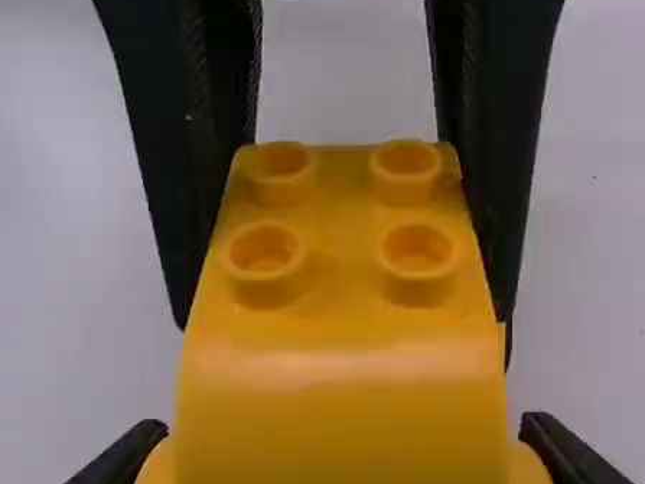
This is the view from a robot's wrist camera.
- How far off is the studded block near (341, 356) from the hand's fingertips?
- 4.3 centimeters
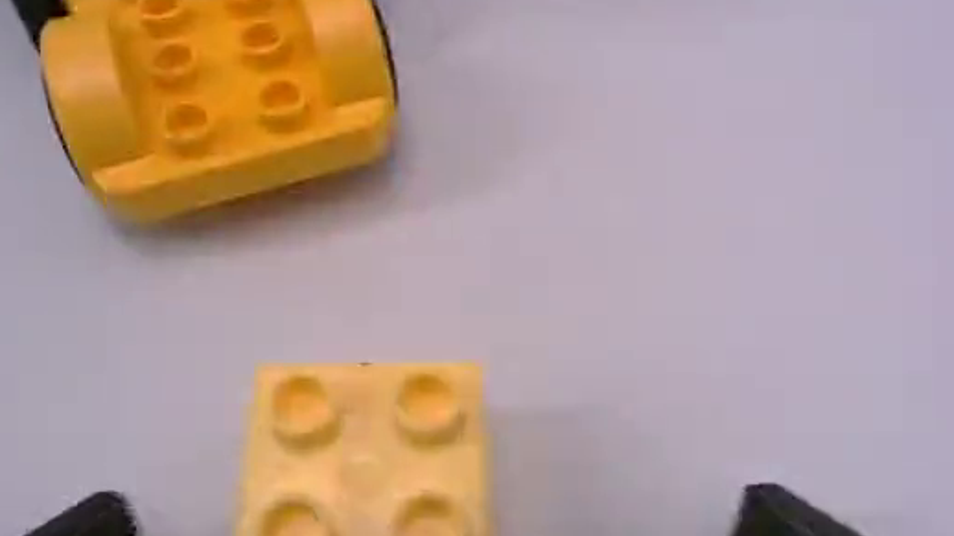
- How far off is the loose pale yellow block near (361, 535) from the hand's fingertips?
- 1.7 centimeters
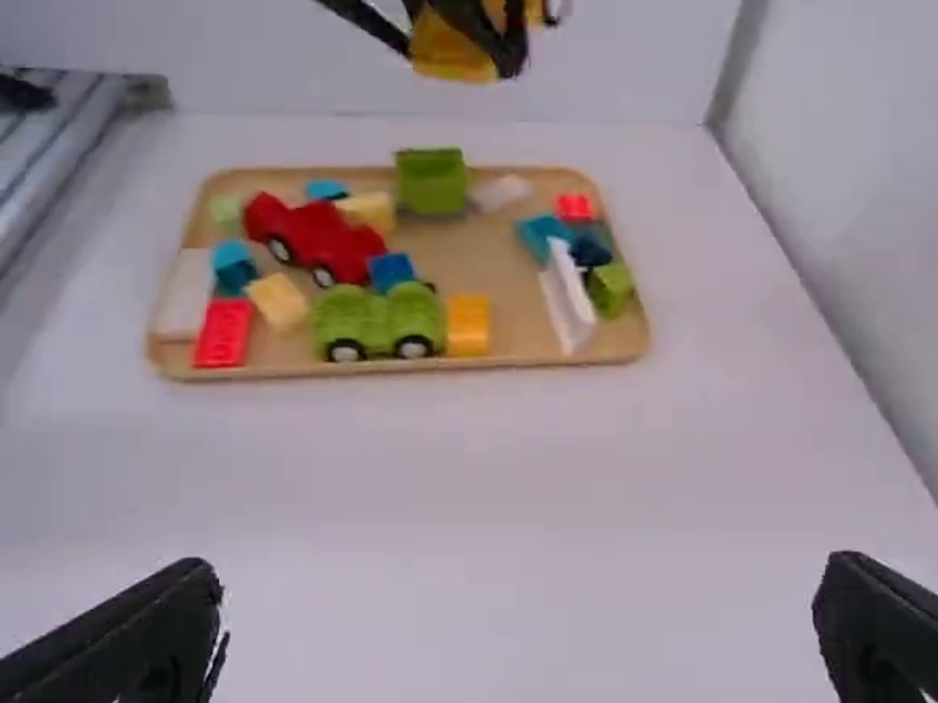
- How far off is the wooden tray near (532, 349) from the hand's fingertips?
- 40.0 centimeters
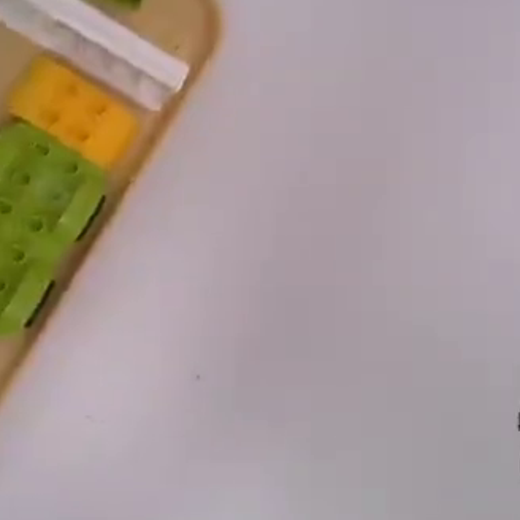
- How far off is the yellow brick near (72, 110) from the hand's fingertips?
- 23.8 centimeters
